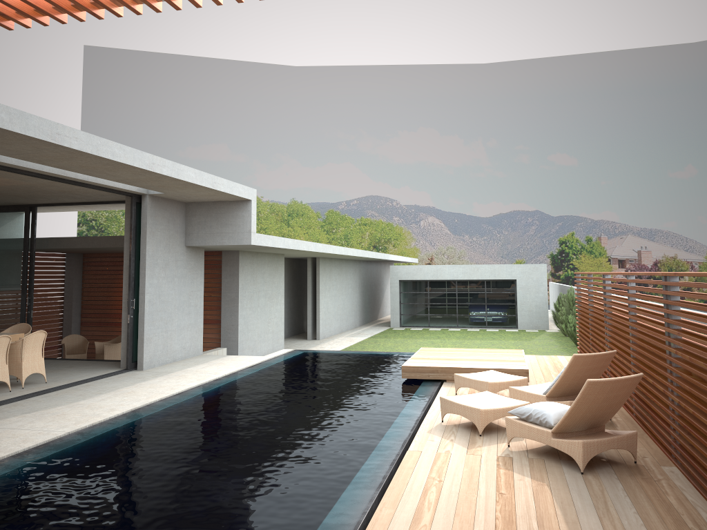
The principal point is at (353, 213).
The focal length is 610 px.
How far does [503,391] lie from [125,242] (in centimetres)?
731

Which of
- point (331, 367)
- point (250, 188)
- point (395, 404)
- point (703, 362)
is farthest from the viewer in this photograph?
point (250, 188)

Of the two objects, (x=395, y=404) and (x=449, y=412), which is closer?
(x=449, y=412)

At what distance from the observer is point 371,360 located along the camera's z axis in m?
12.3

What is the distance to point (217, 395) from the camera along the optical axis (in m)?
8.95

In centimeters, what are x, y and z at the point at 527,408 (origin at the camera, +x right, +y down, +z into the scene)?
(172, 193, 604)

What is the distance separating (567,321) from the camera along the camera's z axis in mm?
21192

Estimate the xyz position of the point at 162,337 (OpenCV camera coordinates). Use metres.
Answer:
(-3.71, 2.41, 11.87)

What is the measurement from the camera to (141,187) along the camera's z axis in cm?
1062

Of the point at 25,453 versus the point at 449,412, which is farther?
the point at 449,412

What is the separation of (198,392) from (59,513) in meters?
4.64

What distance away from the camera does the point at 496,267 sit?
87.1 ft

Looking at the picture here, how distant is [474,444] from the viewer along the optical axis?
6.23 meters

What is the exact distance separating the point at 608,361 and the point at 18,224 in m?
11.9

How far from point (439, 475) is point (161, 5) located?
4.34 metres

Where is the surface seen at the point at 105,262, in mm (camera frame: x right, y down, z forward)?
(-6800, 1337, 16714)

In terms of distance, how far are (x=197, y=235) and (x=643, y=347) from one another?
8.81 m

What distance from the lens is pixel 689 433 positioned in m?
5.23

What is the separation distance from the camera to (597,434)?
18.8 ft

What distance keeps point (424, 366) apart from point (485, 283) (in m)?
17.4

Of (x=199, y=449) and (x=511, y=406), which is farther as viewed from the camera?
(x=511, y=406)

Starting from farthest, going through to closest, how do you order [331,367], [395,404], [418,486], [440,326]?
[440,326] → [331,367] → [395,404] → [418,486]

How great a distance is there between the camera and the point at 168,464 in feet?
18.6
